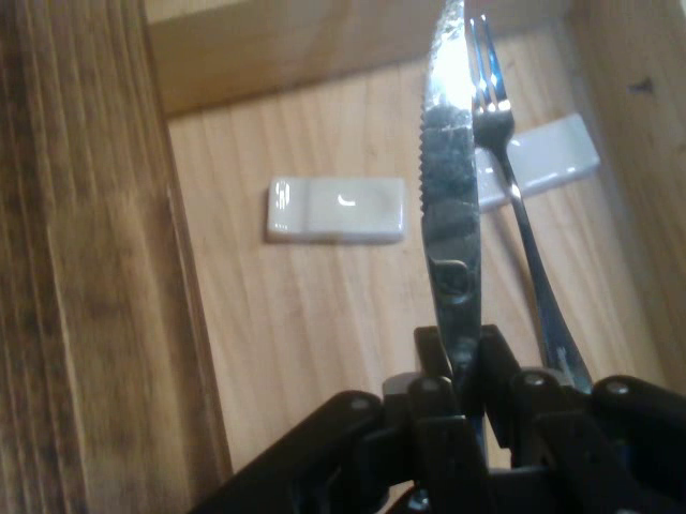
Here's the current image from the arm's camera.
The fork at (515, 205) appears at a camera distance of 14 in.
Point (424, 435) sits 4 in from the camera.
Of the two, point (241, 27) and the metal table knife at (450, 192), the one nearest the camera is the metal table knife at (450, 192).
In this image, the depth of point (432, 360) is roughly 6 in.
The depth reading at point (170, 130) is 15 in.
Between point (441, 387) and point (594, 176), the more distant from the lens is point (594, 176).
